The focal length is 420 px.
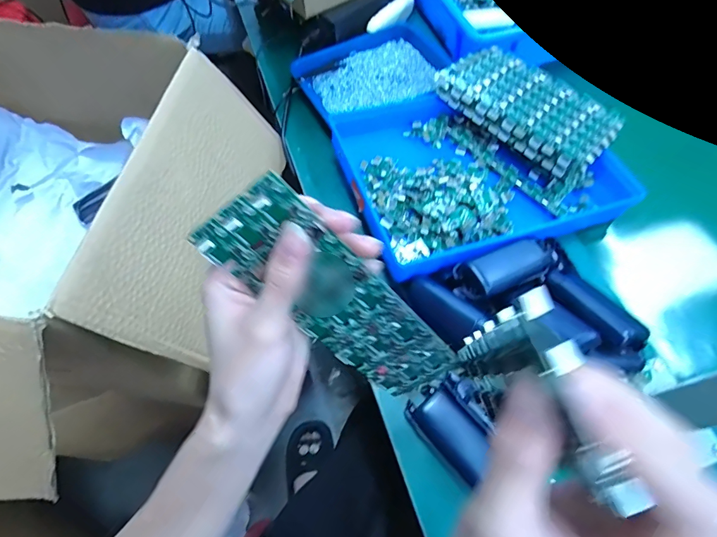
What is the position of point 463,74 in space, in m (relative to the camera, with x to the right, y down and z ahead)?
(0.135, -0.252, 0.540)

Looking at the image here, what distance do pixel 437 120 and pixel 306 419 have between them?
0.85m

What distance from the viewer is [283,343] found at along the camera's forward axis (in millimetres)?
220

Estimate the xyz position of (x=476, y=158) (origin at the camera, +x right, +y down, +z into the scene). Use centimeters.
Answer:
(15.3, -14.3, 54.0)

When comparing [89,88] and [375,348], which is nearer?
[375,348]

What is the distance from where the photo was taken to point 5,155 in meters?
0.67

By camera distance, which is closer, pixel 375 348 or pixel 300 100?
pixel 375 348

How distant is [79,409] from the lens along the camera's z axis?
2.363ft

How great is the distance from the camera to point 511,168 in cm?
53.0

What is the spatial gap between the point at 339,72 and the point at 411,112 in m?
0.16

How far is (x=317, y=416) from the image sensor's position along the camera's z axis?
112.2 cm

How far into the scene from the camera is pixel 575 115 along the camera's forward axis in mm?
512

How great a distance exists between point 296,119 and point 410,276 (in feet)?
1.03

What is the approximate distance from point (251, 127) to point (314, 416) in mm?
817

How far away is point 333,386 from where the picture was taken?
3.810 feet

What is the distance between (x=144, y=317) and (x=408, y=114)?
409 millimetres

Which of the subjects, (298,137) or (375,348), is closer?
(375,348)

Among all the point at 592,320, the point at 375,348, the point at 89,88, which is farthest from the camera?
the point at 89,88

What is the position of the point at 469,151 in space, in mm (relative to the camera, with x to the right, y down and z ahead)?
(145, -153, 545)

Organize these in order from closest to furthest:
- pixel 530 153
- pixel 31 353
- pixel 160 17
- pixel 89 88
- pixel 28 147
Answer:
pixel 31 353 → pixel 530 153 → pixel 89 88 → pixel 28 147 → pixel 160 17

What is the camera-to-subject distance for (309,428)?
1.10 m

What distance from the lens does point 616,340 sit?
374 millimetres

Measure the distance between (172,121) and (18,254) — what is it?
38.2 centimetres
